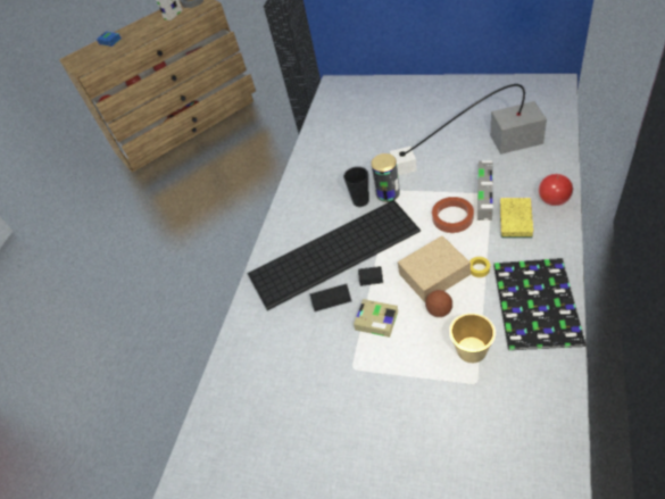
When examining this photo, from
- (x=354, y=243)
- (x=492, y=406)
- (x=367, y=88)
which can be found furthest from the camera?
(x=367, y=88)

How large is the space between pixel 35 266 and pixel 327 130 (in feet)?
5.317

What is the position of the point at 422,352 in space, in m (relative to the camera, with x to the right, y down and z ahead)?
(0.194, 0.224, 1.248)

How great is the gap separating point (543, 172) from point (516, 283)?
382 mm

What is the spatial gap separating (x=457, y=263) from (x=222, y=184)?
1680 mm

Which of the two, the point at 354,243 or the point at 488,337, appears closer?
the point at 488,337

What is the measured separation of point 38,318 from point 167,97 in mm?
1151

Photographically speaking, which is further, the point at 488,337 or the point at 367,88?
the point at 367,88

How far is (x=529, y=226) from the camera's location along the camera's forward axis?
138.4 centimetres

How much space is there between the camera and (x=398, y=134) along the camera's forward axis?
1719mm

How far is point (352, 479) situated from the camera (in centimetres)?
110.3

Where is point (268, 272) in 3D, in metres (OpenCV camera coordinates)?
(-0.159, 0.057, 1.444)

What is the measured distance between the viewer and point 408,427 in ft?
3.766

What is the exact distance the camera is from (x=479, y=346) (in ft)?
4.036

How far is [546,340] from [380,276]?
39.2 centimetres

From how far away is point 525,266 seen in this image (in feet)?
4.370

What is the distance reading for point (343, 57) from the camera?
1907 millimetres

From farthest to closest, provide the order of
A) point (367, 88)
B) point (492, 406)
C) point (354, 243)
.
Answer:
point (367, 88) > point (354, 243) > point (492, 406)

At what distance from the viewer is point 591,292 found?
2.041m

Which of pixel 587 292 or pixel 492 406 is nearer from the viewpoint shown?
pixel 492 406

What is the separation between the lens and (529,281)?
1305 millimetres

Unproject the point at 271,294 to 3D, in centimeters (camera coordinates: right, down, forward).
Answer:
(-14.9, 11.0, 140.1)

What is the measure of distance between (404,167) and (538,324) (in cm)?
57.9
